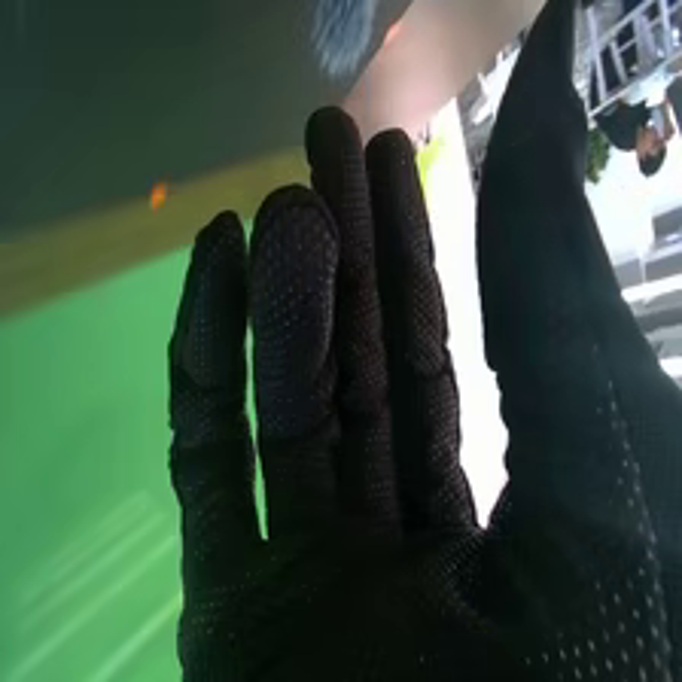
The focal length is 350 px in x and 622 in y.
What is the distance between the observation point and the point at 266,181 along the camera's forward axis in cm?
37.9

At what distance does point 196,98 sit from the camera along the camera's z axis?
0.725 feet

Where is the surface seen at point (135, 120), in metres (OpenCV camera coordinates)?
(-0.128, -0.076, 0.210)

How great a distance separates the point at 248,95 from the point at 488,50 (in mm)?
315

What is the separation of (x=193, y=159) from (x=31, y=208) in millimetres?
101

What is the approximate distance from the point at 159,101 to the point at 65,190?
7.5 centimetres

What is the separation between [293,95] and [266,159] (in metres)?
0.075

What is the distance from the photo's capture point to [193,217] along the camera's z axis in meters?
0.353

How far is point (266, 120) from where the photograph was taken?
0.282 metres

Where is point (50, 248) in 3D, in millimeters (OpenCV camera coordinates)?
(-224, -39, 260)

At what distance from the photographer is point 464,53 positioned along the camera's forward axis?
381 millimetres

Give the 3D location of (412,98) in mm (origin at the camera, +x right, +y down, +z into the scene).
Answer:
(82, -161, 410)

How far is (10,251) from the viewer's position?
0.237m

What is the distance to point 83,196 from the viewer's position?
0.236 metres

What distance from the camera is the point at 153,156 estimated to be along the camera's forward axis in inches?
9.60

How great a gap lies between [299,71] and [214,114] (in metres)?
0.064

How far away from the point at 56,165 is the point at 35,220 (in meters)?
0.044

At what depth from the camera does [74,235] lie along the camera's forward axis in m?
0.264
